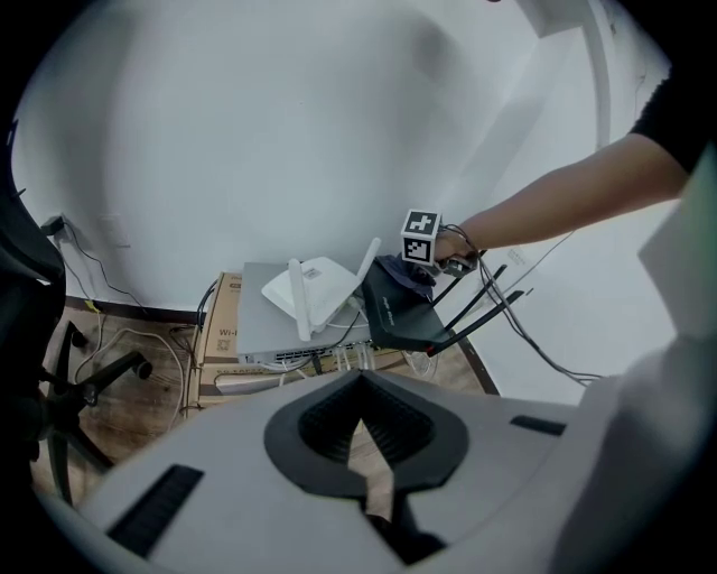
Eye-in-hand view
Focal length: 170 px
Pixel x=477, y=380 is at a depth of 0.893 metres.
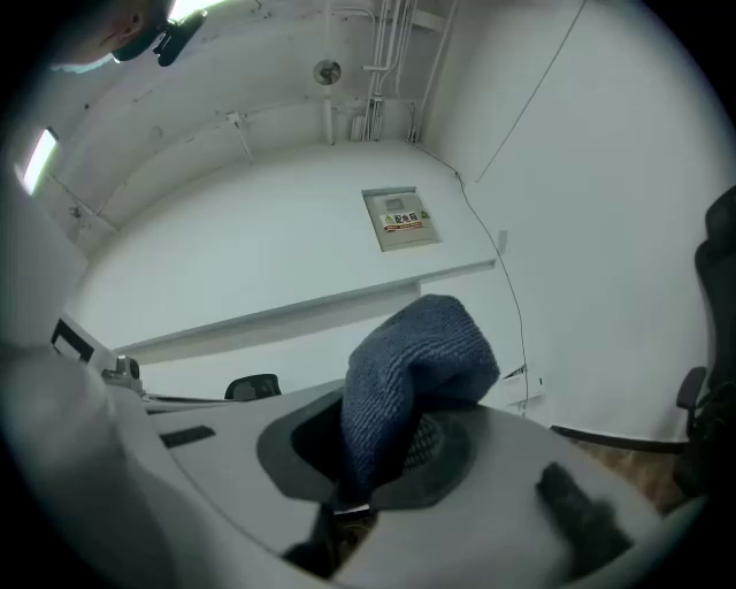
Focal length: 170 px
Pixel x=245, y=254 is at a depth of 0.953 metres.
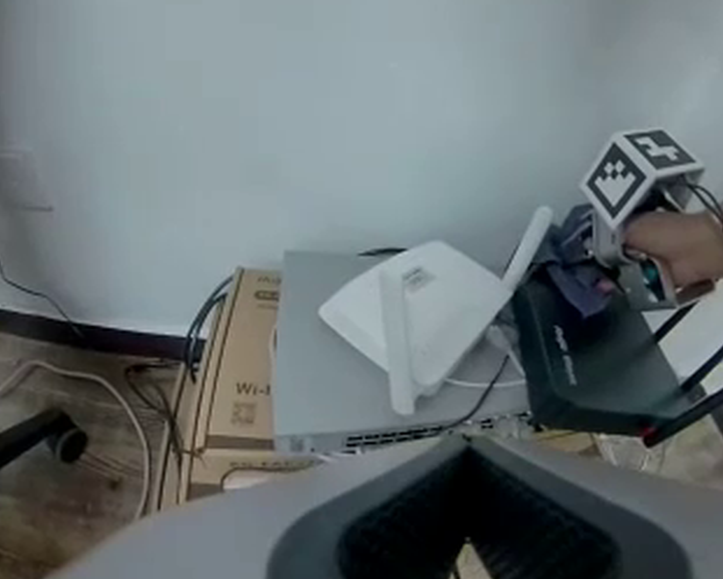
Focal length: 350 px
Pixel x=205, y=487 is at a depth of 0.360 metres.
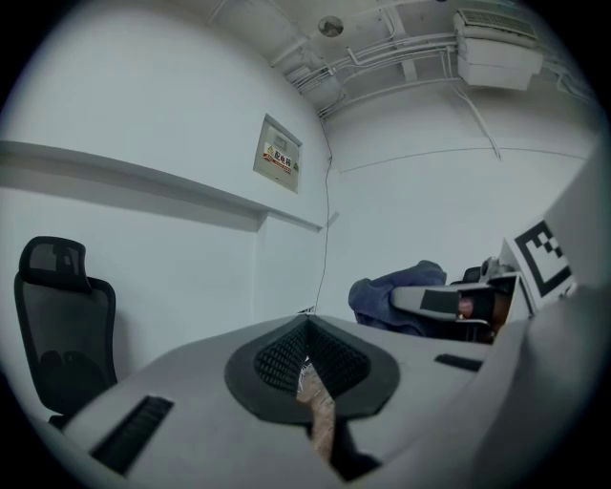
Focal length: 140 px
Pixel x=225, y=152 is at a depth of 0.650 metres.
